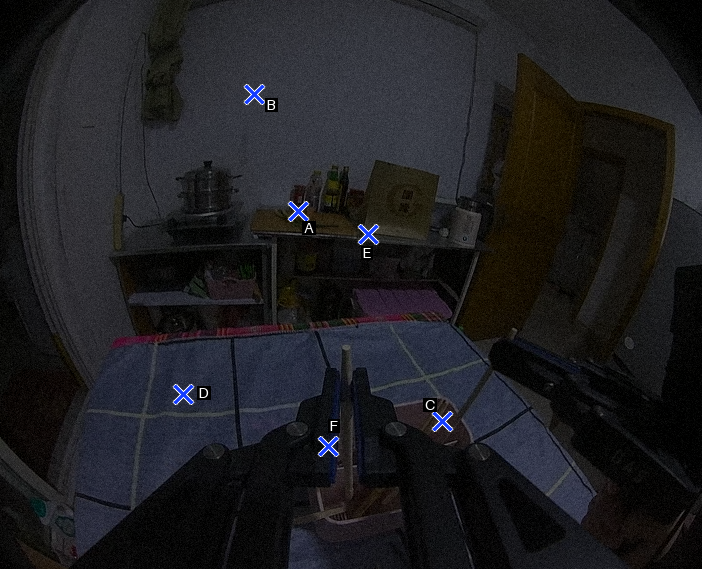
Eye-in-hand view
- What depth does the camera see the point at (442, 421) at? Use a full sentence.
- The distance from the camera to the point at (442, 421) is 0.255 m.
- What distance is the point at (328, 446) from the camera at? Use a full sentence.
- Seen from the camera, the point at (328, 446) lies at a depth of 0.075 m.
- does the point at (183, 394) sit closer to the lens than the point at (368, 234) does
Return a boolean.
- True
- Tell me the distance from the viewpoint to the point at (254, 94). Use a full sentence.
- From the lens, the point at (254, 94) is about 0.999 m away.
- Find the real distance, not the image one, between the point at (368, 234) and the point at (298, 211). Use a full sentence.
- The direct distance between the point at (368, 234) and the point at (298, 211) works out to 0.346 m.
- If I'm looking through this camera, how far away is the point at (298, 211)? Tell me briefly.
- The point at (298, 211) sits 1.176 m from the camera.
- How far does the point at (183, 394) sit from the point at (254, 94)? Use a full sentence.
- Going straight from the point at (254, 94) to the point at (183, 394) covers 1.406 m.
